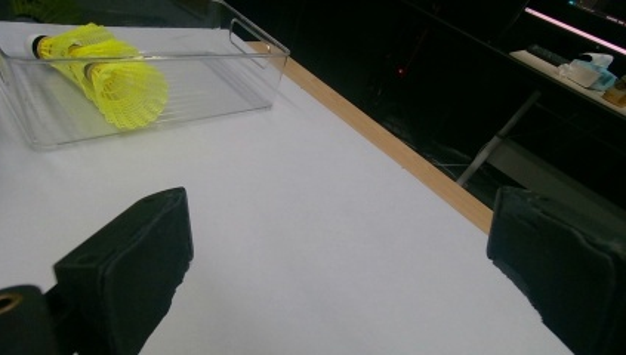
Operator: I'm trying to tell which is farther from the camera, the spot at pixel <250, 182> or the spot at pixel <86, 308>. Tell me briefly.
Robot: It's the spot at pixel <250, 182>.
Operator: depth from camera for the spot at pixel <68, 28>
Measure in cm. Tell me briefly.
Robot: 38.3 centimetres, roughly.
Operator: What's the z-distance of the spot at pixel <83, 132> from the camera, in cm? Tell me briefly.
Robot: It's about 27.5 centimetres away.
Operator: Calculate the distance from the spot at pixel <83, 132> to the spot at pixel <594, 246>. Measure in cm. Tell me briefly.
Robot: Approximately 33.4 centimetres.
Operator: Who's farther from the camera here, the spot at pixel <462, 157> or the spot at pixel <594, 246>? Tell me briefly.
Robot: It's the spot at pixel <462, 157>.
